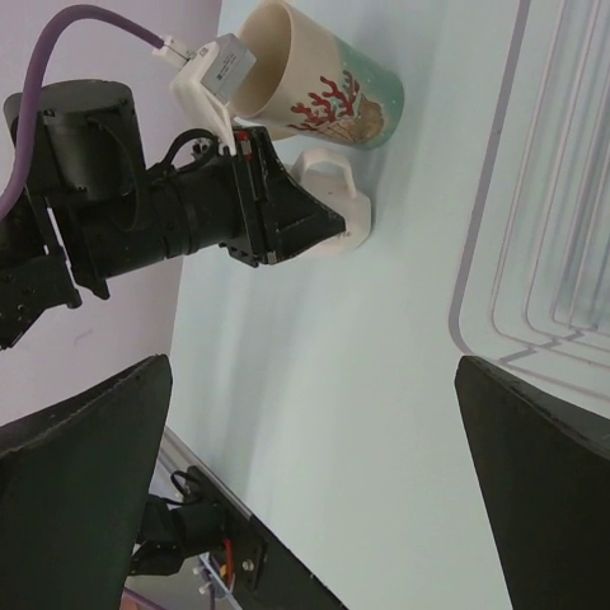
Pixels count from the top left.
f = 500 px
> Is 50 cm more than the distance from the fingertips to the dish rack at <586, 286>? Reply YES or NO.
YES
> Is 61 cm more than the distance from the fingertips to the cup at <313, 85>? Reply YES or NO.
YES
